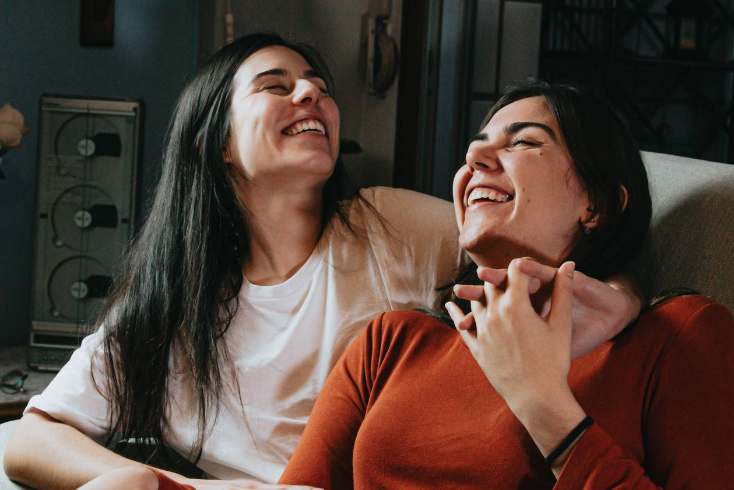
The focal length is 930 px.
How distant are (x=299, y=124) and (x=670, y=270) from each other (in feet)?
2.09

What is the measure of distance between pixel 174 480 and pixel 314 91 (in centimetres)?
67

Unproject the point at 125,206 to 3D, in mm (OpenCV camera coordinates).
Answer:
(-555, -89, 2181)

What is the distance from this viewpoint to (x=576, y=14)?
124 inches

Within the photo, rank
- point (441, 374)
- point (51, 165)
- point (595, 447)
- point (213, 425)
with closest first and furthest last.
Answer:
point (595, 447)
point (441, 374)
point (213, 425)
point (51, 165)

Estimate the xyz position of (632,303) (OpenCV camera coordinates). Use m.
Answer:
(0.33, 0.07, 1.13)

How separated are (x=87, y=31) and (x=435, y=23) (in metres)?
0.93

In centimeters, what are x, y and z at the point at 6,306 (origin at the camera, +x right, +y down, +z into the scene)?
(-92, 16, 246)

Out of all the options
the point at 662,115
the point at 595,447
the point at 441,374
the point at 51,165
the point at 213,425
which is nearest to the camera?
the point at 595,447

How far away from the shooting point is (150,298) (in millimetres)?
1590

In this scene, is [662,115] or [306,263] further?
[662,115]

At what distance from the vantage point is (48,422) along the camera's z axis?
1.43 m

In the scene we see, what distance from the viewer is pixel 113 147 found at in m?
2.16

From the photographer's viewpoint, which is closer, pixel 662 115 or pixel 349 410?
pixel 349 410

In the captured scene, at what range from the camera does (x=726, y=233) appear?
1.29 m

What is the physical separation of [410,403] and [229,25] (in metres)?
1.50

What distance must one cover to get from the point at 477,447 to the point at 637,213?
1.37 feet

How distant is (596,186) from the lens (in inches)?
49.1

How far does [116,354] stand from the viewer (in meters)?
1.51

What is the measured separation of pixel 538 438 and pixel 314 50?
101cm

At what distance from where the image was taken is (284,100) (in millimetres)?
1548

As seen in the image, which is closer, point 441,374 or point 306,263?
point 441,374

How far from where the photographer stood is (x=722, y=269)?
4.16ft
